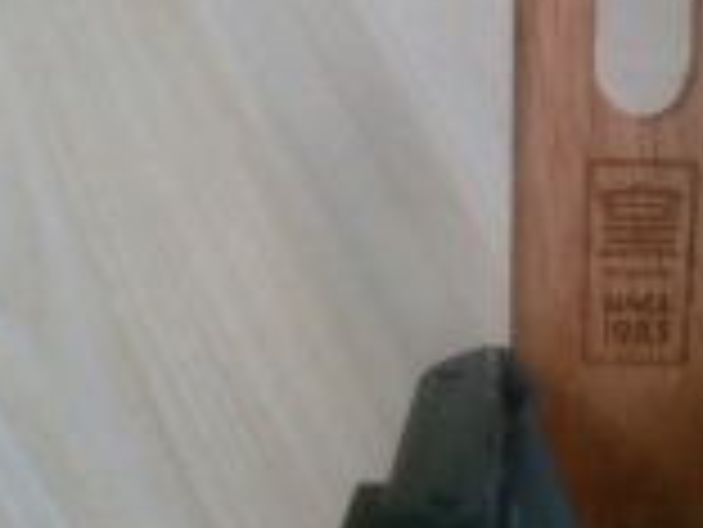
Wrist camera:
Which one is deeper in the image, the wooden spatula located at (x=642, y=273) or the point at (x=65, y=205)?
a: the point at (x=65, y=205)
b: the wooden spatula located at (x=642, y=273)
Answer:
a
What is the distance between the camera and the point at (x=286, y=110)?
a: 18.4 cm
b: 37.8 cm
Answer:
a
What's the distance to the point at (x=592, y=363) from the camera position?
a: 9.2 cm
b: 18.0 cm
c: 35.3 cm
Answer:
a
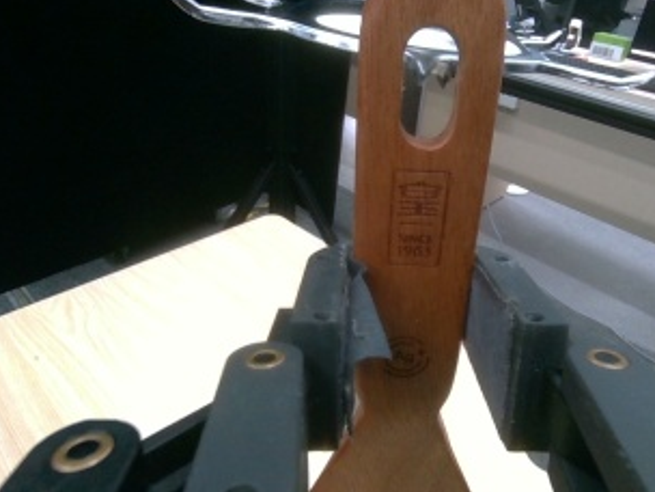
Which one is deeper in the image, the point at (x=255, y=266) or the spatula handle located at (x=429, y=208)?
a: the spatula handle located at (x=429, y=208)
b: the point at (x=255, y=266)
Answer:
b
What is the distance between the camera and the point at (x=108, y=139)?
a: 110.6 cm
b: 52.9 cm
c: 231.3 cm
d: 25.3 cm
Answer:
a
What's the distance to the point at (x=468, y=193) from the camera position?
a: 4.3 cm
b: 8.8 cm
Answer:
b
